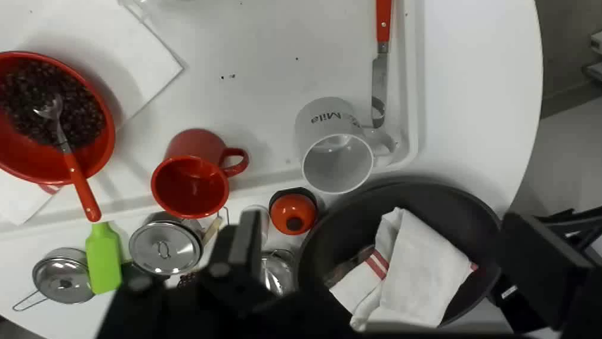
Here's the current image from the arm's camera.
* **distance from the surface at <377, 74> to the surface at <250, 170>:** 205 mm.
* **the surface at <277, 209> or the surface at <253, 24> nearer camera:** The surface at <253, 24>.
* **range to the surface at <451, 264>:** 571 mm.
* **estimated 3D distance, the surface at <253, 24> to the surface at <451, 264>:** 388 mm.
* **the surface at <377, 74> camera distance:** 526 mm.
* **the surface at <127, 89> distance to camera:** 517 mm.
